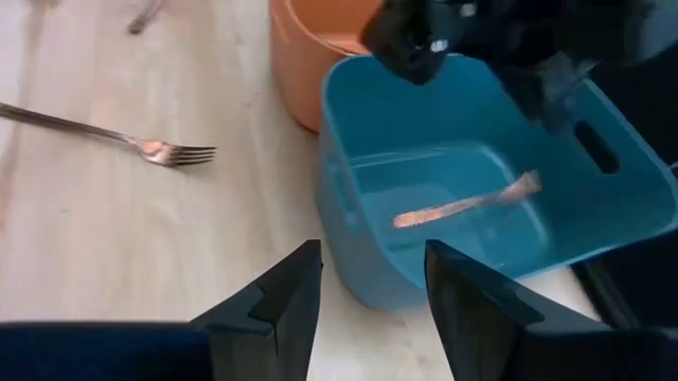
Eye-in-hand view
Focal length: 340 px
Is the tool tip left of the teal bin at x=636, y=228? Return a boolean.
True
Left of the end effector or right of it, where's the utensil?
Right.
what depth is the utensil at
358 mm.
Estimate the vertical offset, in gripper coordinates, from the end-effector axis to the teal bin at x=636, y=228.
Down by 69 mm.
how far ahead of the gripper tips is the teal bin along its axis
155 mm.
